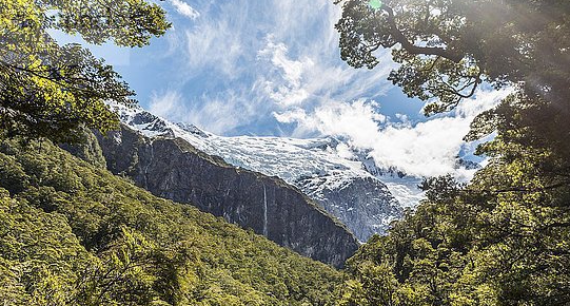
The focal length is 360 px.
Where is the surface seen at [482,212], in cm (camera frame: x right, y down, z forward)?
(615, 186, 1119)

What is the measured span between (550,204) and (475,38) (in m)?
6.14

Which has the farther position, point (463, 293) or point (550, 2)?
point (463, 293)

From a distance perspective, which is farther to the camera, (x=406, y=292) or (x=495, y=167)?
(x=406, y=292)

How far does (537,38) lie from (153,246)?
15538mm

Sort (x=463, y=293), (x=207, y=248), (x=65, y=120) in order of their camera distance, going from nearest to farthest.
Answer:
(x=65, y=120) < (x=463, y=293) < (x=207, y=248)

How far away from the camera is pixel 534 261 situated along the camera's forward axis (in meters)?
10.6

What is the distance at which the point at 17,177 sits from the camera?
225 feet

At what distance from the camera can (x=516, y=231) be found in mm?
10909

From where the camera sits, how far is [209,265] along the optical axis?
60.4 meters

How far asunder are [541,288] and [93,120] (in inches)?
498

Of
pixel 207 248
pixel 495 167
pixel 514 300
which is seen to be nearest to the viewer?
pixel 514 300

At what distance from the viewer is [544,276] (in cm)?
1054

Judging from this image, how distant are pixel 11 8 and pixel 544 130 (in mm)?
11470

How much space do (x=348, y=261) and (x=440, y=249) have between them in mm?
40345

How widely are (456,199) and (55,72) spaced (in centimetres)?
1101

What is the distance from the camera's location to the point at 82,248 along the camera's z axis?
1625 inches

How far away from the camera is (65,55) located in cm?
755

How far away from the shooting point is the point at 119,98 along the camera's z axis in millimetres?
7165

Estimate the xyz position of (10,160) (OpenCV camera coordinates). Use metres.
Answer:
(-54.90, 1.61, 72.11)

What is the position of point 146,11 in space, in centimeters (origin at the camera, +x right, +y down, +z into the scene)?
(-280, -288, 736)

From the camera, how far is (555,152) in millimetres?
9212
